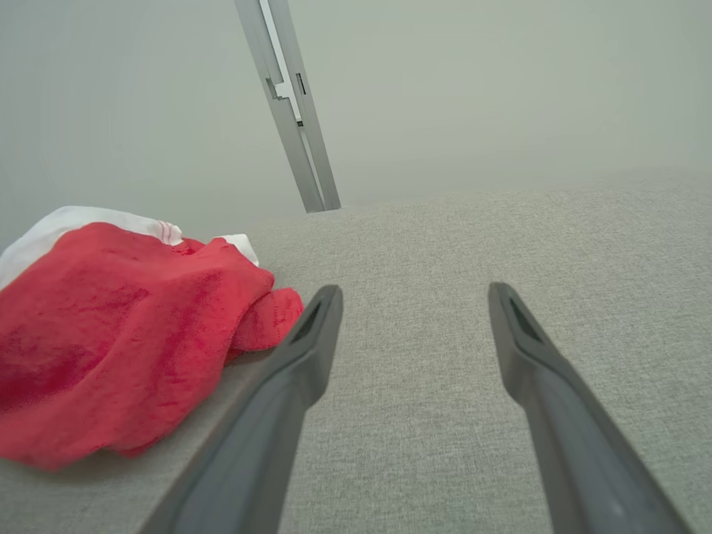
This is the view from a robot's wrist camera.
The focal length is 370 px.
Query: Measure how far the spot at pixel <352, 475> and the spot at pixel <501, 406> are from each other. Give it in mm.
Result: ~84 mm
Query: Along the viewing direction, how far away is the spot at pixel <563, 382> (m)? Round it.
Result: ~0.07 m
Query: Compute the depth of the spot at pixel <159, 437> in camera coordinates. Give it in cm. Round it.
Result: ~21 cm
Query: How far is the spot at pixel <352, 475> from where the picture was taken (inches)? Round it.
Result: ~7 in
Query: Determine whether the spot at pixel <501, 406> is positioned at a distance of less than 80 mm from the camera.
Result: nope
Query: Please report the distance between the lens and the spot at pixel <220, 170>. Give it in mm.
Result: ~761 mm
